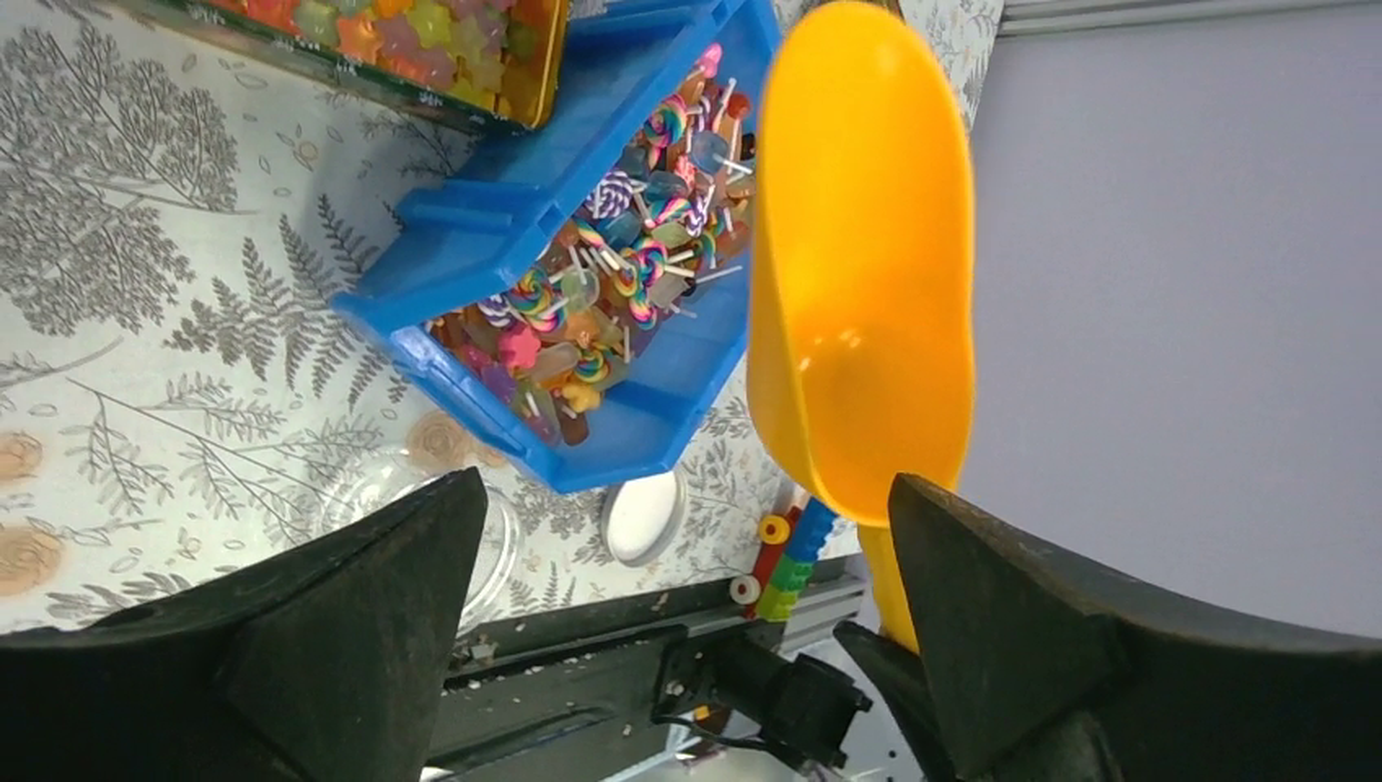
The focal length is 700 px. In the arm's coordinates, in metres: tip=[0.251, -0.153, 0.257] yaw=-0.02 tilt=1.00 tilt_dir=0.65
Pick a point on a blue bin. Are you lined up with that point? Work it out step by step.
Blue bin: pixel (481, 220)
Going straight down, the gripper lands at: (244, 324)
Gap right in the image ~ 0.067 m
Gap up in the image ~ 0.043 m
Image right, in the arm's axes = (cos(yaw), sin(yaw)) = (cos(-0.02), sin(-0.02)) = (1.000, -0.020)
Image up, in the arm's axes = (-sin(yaw), cos(yaw)) = (0.020, 1.000)
Move = gap right * image right + gap up * image up = 0.067 * (1.000, -0.020) + 0.043 * (0.020, 1.000) = (0.068, 0.042) m
Target = tip + move = (0.251, -0.153) + (0.068, 0.042) = (0.319, -0.111) m
Distance to move = sqrt(0.068**2 + 0.042**2) = 0.080 m
Lined up (within 0.02 m)? 0.080 >= 0.02, so no
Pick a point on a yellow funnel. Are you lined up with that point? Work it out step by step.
Yellow funnel: pixel (861, 341)
Going straight down, the gripper lands at: (244, 324)
Gap right in the image ~ 0.069 m
Gap up in the image ~ 0.020 m (measured in the arm's xy plane; from this camera angle, the point appears below the landing spot)
Image right, in the arm's axes = (cos(yaw), sin(yaw)) = (cos(-0.02), sin(-0.02)) = (1.000, -0.020)
Image up, in the arm's axes = (-sin(yaw), cos(yaw)) = (0.020, 1.000)
Move = gap right * image right + gap up * image up = 0.069 * (1.000, -0.020) + 0.020 * (0.020, 1.000) = (0.069, 0.019) m
Target = tip + move = (0.251, -0.153) + (0.069, 0.019) = (0.320, -0.134) m
Distance to move = sqrt(0.069**2 + 0.019**2) = 0.072 m
Lined up (within 0.02 m)? 0.072 >= 0.02, so no
